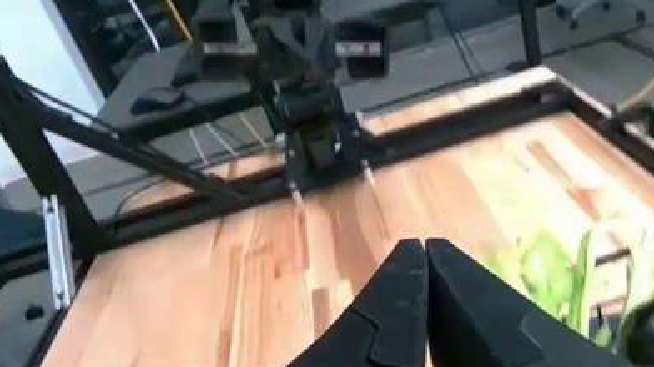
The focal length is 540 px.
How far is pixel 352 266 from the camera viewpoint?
610 millimetres

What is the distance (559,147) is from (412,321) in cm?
68.3

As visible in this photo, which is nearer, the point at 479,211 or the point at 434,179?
the point at 479,211

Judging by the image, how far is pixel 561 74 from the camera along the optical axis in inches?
110.29

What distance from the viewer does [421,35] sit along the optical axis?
11.781ft

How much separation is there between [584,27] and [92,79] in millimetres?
3123

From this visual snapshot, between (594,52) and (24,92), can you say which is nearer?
(24,92)

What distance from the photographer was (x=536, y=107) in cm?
76.7

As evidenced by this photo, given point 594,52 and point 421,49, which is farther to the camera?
point 421,49

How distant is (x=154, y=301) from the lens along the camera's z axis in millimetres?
669

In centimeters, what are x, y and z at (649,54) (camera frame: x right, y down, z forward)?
(171.2, -68.5, 268.4)

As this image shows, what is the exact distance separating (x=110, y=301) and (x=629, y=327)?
0.607 m

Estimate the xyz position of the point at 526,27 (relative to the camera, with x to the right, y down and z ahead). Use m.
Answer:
(1.031, -0.805, 2.679)

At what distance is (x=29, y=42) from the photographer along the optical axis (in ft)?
10.568

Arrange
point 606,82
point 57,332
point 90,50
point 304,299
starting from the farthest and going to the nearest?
point 90,50 → point 606,82 → point 57,332 → point 304,299

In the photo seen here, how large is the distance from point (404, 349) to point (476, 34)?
12.642ft

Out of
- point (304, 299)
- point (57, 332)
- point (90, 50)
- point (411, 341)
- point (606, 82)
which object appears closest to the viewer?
point (411, 341)

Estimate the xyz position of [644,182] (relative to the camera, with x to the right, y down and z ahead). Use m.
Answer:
(0.354, -0.001, 0.569)

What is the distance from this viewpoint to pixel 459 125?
0.793 meters

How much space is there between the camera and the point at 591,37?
10.075 feet

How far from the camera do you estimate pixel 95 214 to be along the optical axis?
855 millimetres

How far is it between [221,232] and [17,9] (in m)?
3.066

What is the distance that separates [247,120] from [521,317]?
1091mm
